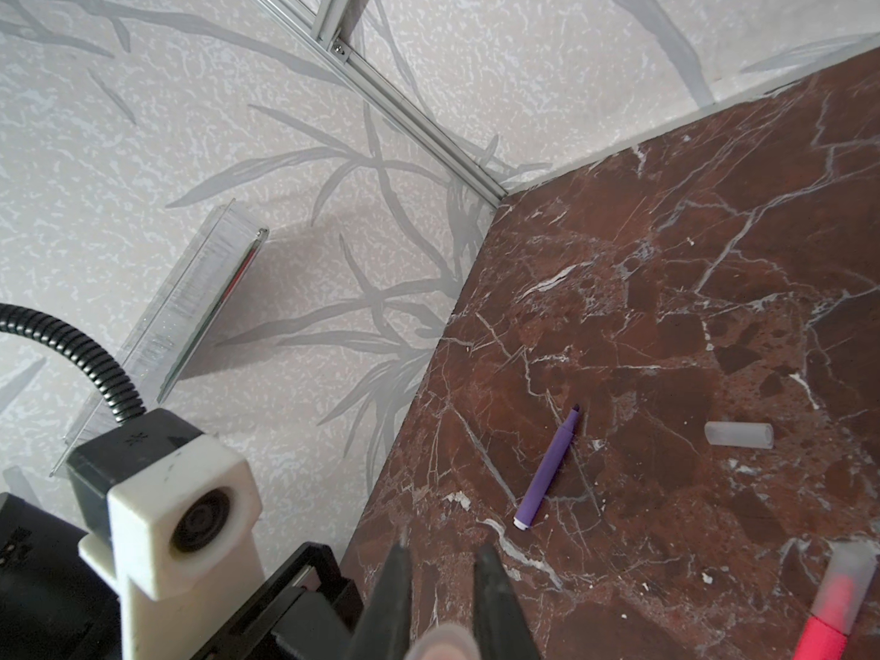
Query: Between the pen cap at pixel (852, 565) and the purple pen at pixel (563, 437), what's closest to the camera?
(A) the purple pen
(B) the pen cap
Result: B
